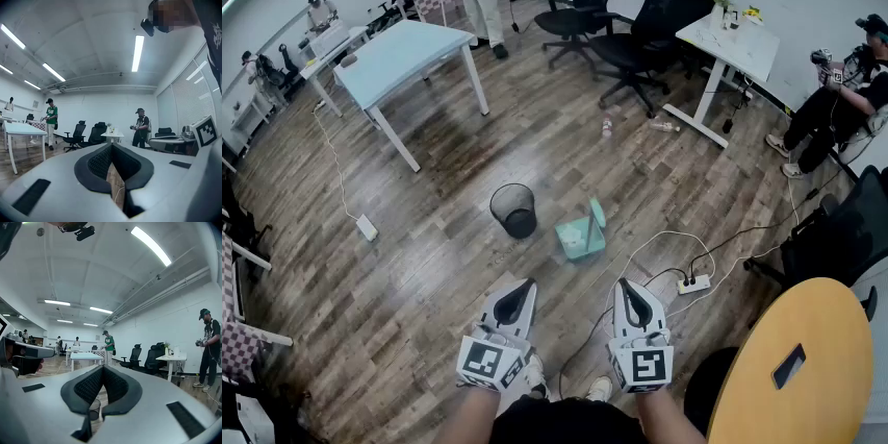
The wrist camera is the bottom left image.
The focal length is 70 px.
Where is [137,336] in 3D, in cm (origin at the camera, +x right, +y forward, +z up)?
(140.0, 350.6, -19.2)

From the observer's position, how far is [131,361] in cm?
244.5

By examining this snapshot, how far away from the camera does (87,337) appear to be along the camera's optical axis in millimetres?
6368

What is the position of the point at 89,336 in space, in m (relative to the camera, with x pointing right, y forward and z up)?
(-2.171, 6.474, -0.363)

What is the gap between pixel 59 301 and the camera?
2205mm

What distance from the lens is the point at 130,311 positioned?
10.575 feet

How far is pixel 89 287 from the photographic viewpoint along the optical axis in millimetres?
2691

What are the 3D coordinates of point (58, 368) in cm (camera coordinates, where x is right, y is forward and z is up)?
(-207.8, 206.0, -149.0)

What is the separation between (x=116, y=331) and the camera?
17.621 feet

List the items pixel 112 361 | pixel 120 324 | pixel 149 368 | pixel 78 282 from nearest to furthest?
pixel 149 368 → pixel 78 282 → pixel 112 361 → pixel 120 324

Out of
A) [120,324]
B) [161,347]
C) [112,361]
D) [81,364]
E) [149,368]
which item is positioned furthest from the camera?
[120,324]

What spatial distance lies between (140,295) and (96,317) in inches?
146.51

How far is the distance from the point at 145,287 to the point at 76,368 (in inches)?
181.77

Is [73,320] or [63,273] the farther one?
[73,320]

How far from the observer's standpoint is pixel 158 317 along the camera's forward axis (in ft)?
8.19

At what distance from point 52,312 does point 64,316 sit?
1037 mm

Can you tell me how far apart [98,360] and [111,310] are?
3663mm

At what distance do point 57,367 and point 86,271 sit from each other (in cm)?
414.3

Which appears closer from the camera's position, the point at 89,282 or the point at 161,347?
the point at 161,347

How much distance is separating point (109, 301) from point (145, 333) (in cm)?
263.5

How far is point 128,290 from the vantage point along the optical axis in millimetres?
3023

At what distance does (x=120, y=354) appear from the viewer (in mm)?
4579

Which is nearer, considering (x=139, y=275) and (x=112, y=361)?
(x=139, y=275)
